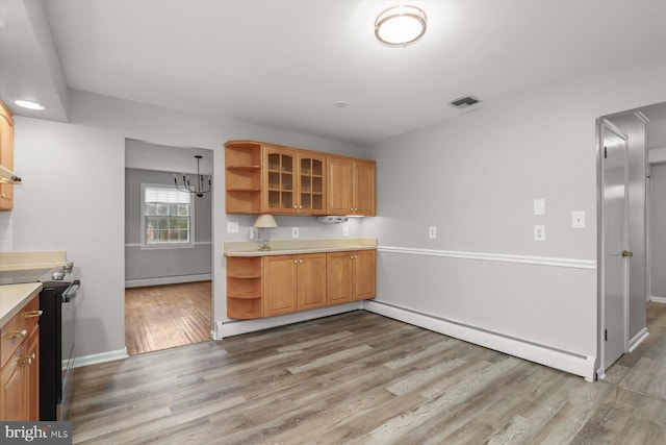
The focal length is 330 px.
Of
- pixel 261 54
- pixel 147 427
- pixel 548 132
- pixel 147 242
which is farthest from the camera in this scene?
pixel 147 242

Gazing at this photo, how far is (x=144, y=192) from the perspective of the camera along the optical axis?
682 cm

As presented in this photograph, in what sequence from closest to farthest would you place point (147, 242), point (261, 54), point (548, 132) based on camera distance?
point (261, 54)
point (548, 132)
point (147, 242)

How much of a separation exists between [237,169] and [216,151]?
0.96ft

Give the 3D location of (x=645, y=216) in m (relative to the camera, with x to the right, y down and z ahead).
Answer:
(3.52, -0.07, 3.70)

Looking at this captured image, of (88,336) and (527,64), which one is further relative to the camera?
(88,336)

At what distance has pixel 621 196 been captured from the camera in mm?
3094

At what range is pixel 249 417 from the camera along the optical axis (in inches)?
83.9

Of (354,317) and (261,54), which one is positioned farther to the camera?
(354,317)

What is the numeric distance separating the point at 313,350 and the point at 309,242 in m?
1.60

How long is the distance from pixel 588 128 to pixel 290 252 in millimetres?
3049

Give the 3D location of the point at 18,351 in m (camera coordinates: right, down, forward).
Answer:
(-1.39, 0.57, 1.45)

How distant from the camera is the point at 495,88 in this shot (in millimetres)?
2943

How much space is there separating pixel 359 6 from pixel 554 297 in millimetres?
2783

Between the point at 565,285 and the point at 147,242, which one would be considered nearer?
the point at 565,285

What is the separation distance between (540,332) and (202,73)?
367cm

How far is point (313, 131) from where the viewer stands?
429 centimetres

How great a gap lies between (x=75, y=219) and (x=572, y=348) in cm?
444

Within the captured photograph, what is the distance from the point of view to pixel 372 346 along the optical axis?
336 cm

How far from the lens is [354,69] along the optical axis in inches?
103

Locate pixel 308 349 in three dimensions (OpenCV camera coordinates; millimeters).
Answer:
(-244, 1266, 3281)

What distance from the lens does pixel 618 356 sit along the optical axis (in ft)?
9.86

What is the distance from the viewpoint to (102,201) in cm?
306
